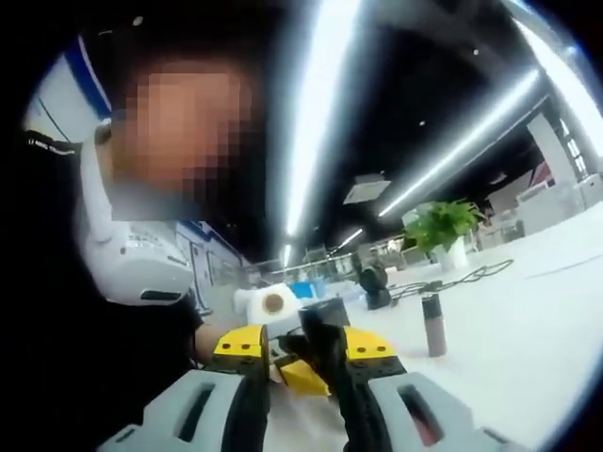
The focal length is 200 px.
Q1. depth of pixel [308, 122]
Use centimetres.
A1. ~242.1 centimetres

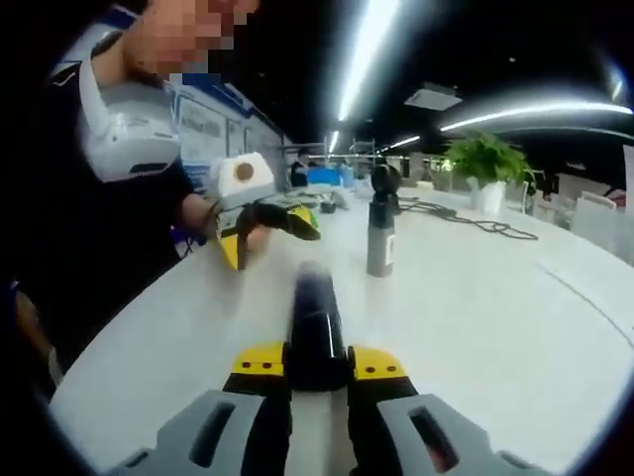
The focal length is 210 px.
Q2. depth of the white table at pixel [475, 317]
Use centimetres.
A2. ~14.0 centimetres

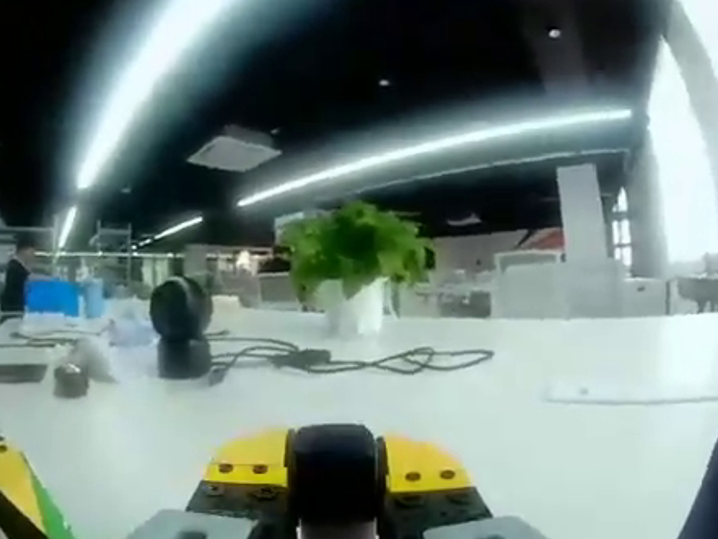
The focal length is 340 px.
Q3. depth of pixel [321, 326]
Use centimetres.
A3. ~96.2 centimetres

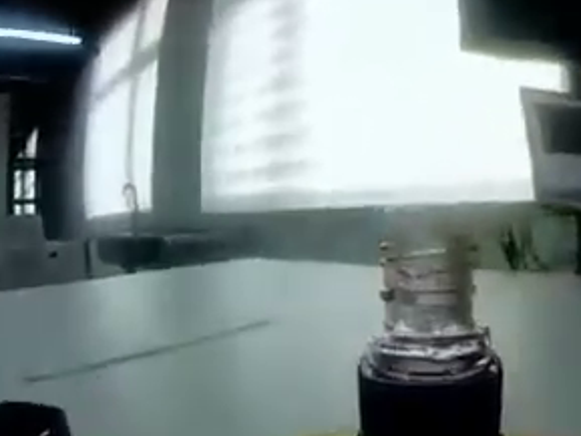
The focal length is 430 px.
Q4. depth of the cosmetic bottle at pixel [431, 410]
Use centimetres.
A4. ~7.8 centimetres

